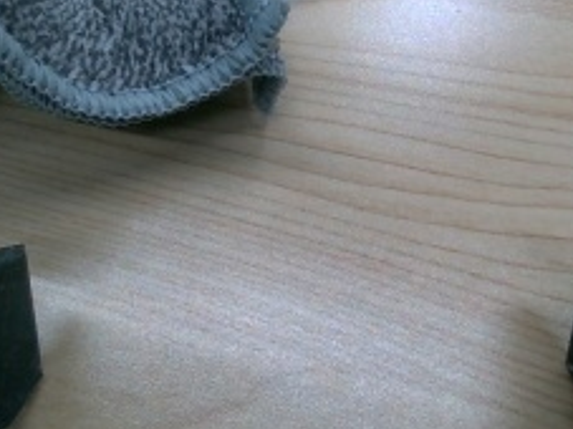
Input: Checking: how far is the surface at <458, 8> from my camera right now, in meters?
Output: roughly 0.140 m
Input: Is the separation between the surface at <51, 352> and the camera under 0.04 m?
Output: no
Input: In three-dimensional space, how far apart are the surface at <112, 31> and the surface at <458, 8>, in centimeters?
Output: roughly 8.5 cm
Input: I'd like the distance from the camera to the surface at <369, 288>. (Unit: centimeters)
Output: roughly 10.4 cm
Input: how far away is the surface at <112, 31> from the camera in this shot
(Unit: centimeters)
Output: roughly 10.7 cm
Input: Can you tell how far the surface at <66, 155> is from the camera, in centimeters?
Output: roughly 11.5 cm
